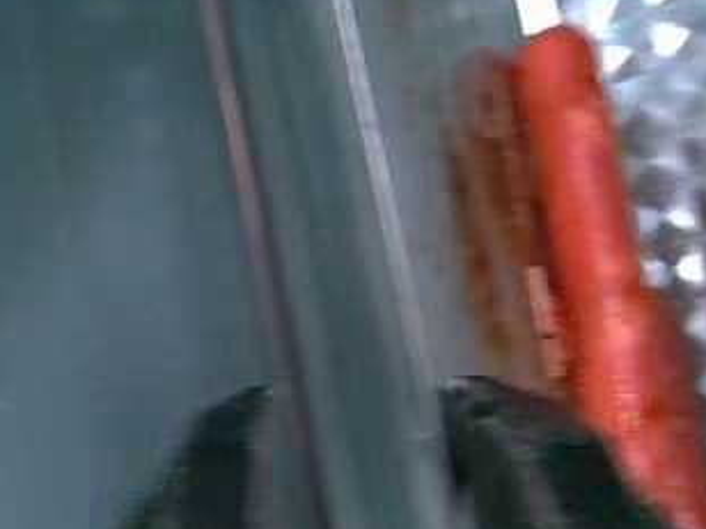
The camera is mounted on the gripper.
<question>Measure the straight-line distance from the surface at (x=569, y=445) to the surface at (x=228, y=406). I need it in centimeters. Leave out the unit.</question>
<answer>3.1</answer>
<question>Depth-wise, which is further back, the surface at (x=700, y=33) or the surface at (x=487, y=411)?</question>
<answer>surface at (x=700, y=33)</answer>
<question>What's the depth of the surface at (x=228, y=406) in this frame (centimeters)? Leave out the unit.</question>
<answer>8.5</answer>
<question>Depth of the surface at (x=569, y=445) from the viewer (centimeters)? Leave out the unit.</question>
<answer>7.7</answer>
